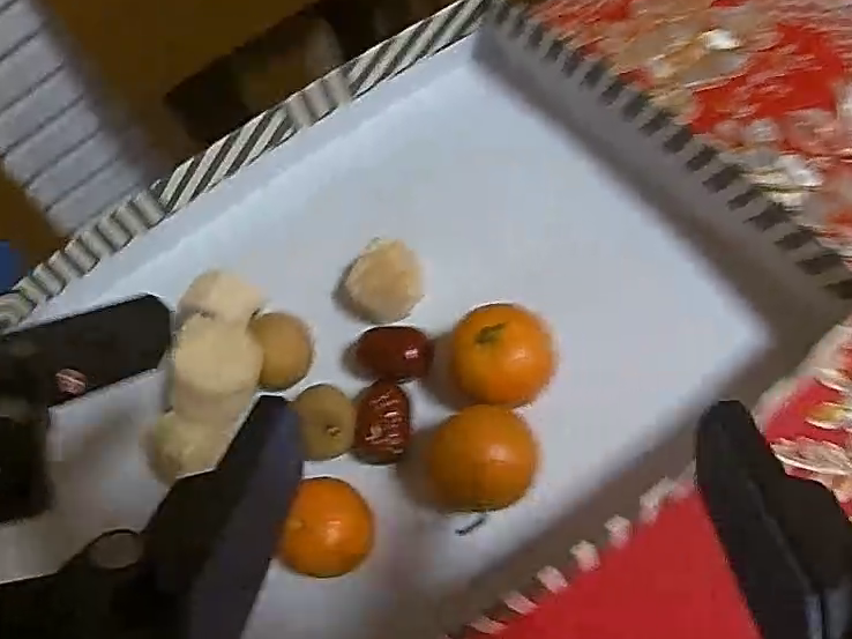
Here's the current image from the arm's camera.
(1) Along the viewing direction, how far away is the orange at pixel (479,457) in inches? Roughly is fine.
Solution: 8 inches from the camera.
(2) Does a 0.9 inches opening suffice to grasp the orange at pixel (479,457) across its width? Answer yes or no.
Solution: No
